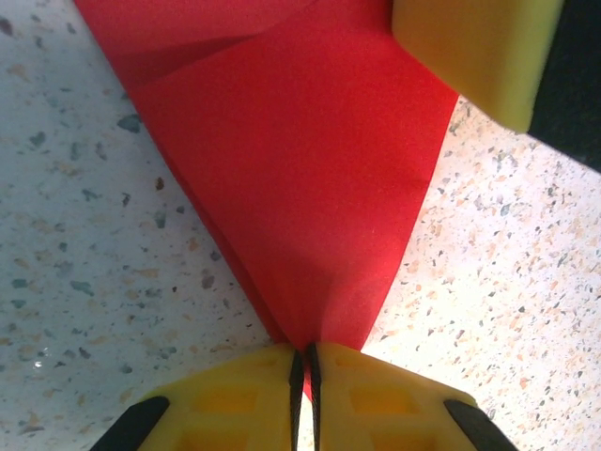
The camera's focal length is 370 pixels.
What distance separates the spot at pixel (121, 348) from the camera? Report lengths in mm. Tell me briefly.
76 mm from the camera.
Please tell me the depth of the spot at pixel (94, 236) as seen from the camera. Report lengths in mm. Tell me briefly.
Estimated at 68 mm.
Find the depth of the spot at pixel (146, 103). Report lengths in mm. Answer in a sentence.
I'd say 64 mm.
